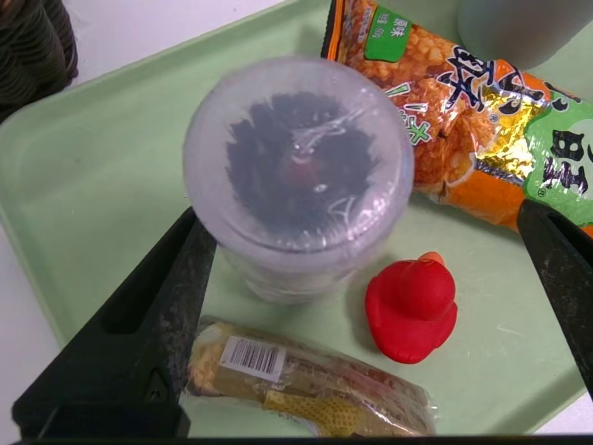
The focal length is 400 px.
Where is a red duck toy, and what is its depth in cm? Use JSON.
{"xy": [411, 306], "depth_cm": 17.9}
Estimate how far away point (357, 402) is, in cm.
16.4
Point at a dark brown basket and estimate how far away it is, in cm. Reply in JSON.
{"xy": [26, 38], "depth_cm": 15.4}
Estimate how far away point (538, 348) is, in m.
0.216
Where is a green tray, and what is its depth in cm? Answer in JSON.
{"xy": [84, 186], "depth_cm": 21.0}
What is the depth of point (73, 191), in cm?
20.9
